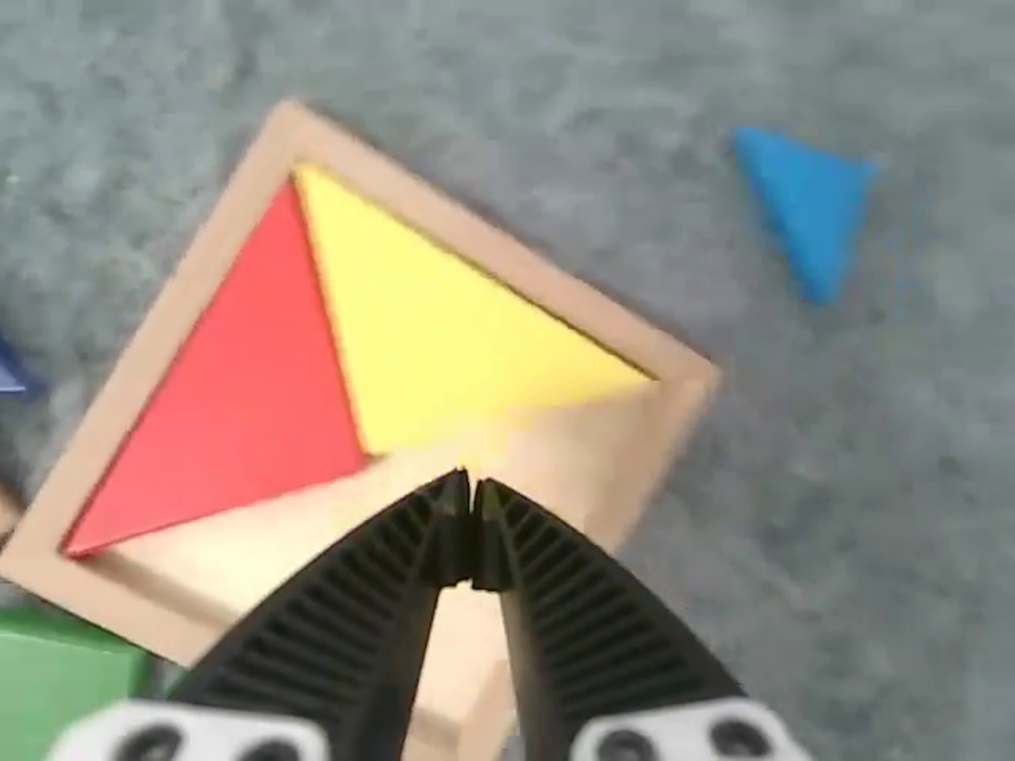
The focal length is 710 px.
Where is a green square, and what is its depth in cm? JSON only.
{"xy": [65, 666], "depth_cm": 15.6}
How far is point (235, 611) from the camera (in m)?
0.168
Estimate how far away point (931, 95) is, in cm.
19.0
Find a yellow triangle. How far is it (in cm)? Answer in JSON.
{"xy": [446, 349], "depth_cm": 16.6}
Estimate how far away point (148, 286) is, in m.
0.166
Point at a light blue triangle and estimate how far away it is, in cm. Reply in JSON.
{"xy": [812, 191], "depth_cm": 17.6}
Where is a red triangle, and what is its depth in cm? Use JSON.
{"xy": [245, 424], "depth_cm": 16.1}
